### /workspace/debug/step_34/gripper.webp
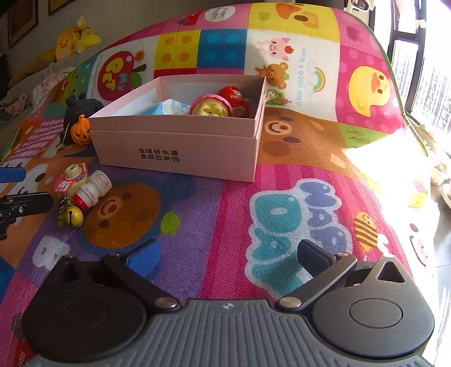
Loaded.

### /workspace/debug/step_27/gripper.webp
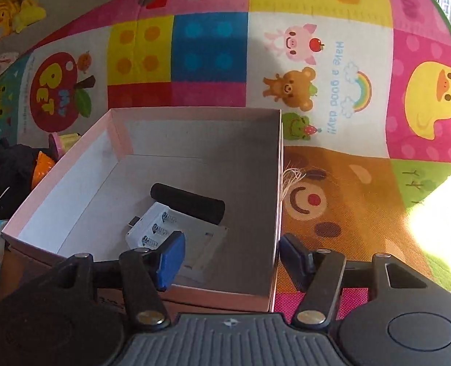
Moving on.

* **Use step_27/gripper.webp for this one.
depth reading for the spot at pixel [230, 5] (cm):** 30.3
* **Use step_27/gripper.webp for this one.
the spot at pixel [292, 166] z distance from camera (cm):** 29.6
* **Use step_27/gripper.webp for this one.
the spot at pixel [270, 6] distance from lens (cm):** 29.5
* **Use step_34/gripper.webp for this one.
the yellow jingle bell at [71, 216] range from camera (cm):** 15.8
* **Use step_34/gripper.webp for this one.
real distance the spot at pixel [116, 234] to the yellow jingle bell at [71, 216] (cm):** 5.3
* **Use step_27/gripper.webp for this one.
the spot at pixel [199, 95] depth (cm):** 34.1
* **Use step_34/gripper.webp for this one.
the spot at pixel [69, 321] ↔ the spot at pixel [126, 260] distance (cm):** 5.2
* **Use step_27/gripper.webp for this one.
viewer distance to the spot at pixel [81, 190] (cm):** 22.0
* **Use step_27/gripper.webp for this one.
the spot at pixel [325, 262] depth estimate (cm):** 8.5
